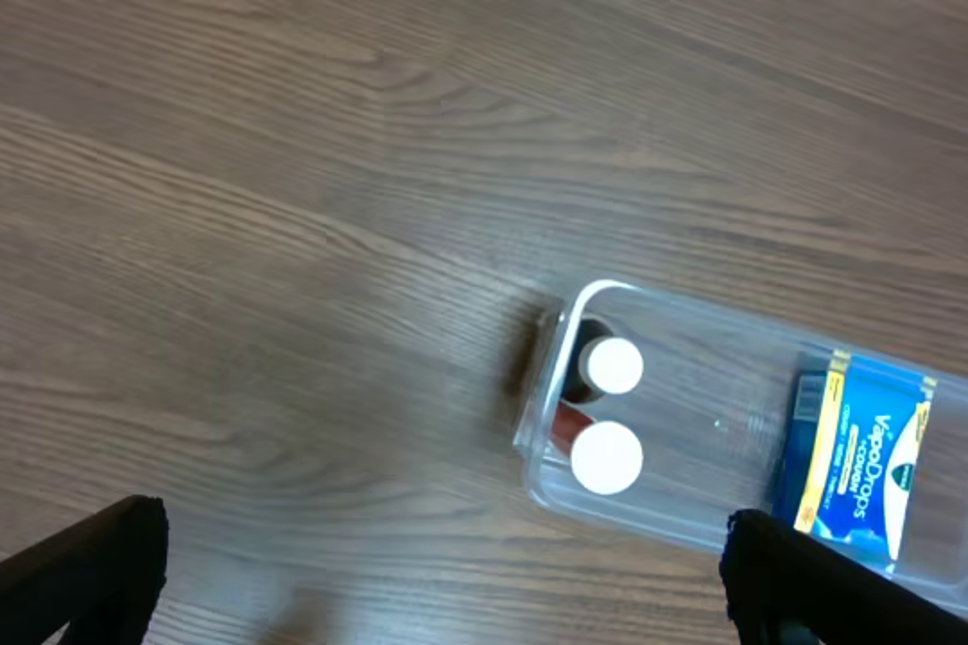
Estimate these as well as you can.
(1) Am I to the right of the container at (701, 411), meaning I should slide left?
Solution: No
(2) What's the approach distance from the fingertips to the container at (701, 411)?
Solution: 11.3 in
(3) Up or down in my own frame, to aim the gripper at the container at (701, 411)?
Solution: Down
